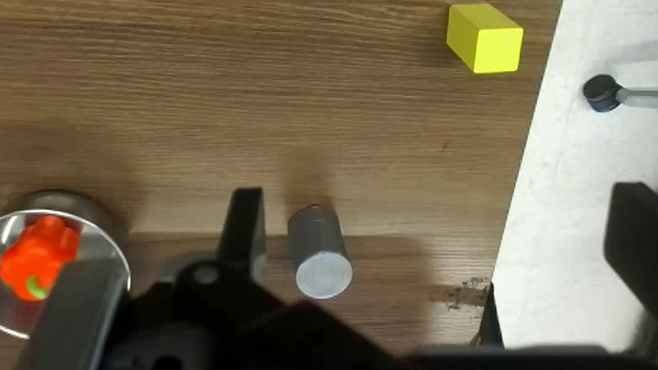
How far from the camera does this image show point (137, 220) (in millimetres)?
513

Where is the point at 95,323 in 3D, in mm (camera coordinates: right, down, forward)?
(-37, 22, 101)

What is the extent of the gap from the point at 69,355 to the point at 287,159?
41.2 centimetres

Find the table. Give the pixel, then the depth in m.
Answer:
(203, 46), 0.444 m

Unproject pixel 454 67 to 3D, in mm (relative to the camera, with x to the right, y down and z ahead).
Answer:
(96, -90, 481)

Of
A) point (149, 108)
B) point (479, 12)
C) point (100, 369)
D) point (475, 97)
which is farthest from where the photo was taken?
point (475, 97)

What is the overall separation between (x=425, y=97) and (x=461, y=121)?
0.039m

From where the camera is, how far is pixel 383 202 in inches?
21.20

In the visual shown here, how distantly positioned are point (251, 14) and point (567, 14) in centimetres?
93.7

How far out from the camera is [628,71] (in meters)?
1.280

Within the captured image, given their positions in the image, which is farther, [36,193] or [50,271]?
[36,193]

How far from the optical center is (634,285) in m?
0.151

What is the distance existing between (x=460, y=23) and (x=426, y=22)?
0.094 ft

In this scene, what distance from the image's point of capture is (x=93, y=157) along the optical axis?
478mm

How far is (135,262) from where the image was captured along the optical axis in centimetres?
53.4

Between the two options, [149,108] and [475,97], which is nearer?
[149,108]

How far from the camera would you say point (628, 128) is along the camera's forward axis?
135.8 centimetres

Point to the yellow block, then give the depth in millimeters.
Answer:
(485, 38), 410 millimeters

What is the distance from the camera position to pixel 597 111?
132.3cm
